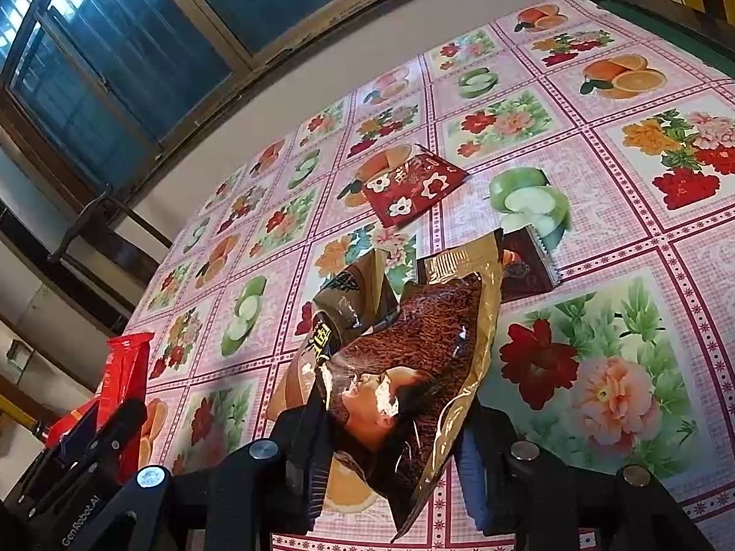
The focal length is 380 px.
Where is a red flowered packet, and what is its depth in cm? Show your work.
Location: (399, 194)
Edge pixels: (374, 212), (445, 160)
Apparent size = sqrt((445 - 374)^2 + (212 - 160)^2) = 88 px
Physical size ≈ 6.5 cm
Distance from the camera = focal length * physical size / apparent size = 380 * 6.5 / 88 = 28.1 cm
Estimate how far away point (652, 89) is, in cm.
21.7
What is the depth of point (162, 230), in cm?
172.5
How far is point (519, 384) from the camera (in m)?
0.154
